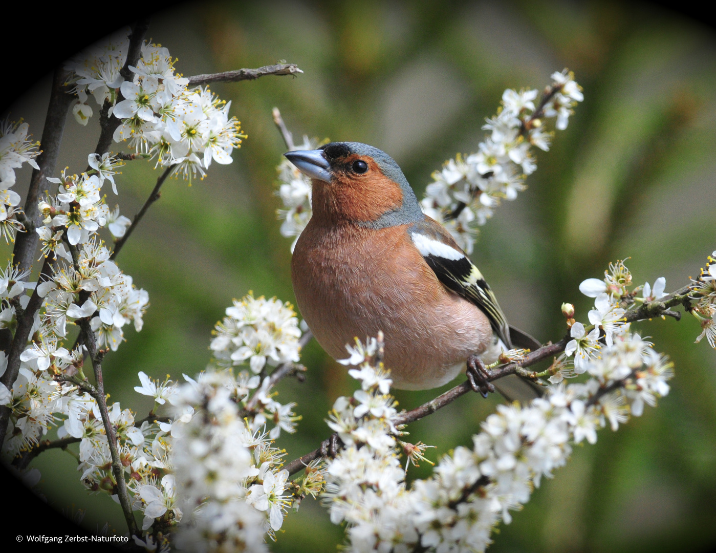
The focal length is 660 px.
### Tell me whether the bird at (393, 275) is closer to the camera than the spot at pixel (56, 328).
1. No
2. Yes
1. No

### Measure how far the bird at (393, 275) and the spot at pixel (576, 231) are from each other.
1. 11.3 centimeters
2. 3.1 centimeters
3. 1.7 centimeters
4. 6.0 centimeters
1. 11.3 centimeters

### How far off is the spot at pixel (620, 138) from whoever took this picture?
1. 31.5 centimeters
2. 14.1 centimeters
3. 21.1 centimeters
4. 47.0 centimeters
1. 31.5 centimeters

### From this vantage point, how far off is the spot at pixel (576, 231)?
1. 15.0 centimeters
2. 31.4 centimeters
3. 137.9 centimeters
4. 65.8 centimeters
2. 31.4 centimeters

